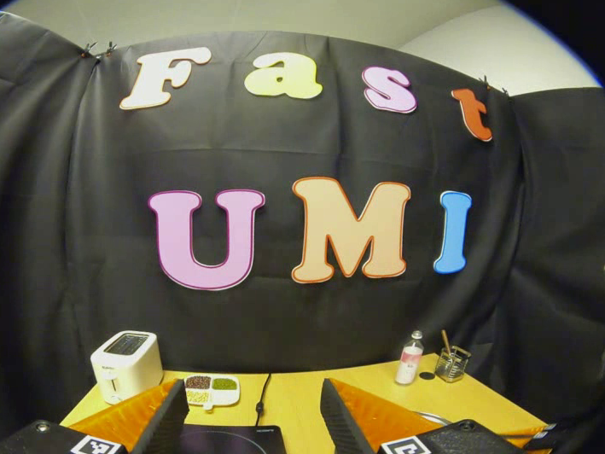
Q: Give me the direct distance from the spot at pixel (107, 216) to the spot at pixel (334, 293).
A) 1.211 metres
B) 3.661 metres
C) 2.106 metres
D) 0.696 metres
A: D
Q: So which is further, the spot at pixel (217, 381) or the spot at pixel (409, 317)?
A) the spot at pixel (217, 381)
B) the spot at pixel (409, 317)
A: B
Q: Quick one: depth of the spot at pixel (334, 293)?
A) 0.734 metres
B) 1.385 metres
C) 2.611 metres
A: A
Q: Estimate the real-world distance between the spot at pixel (254, 78) and the spot at pixel (369, 288).
A) 0.787 metres
B) 1.103 metres
A: A
Q: How far would I have to move to get from the spot at pixel (409, 317) to the spot at pixel (135, 137) in a straight line?
A) 1.039 metres
B) 1.518 metres
A: A
Q: How far back from the lens is the spot at pixel (254, 78)?
A) 0.723 metres
B) 0.370 metres
A: A
Q: Can you tell if the spot at pixel (369, 288) is more than 0.3 metres away from the camera?
A) Yes
B) No
A: A
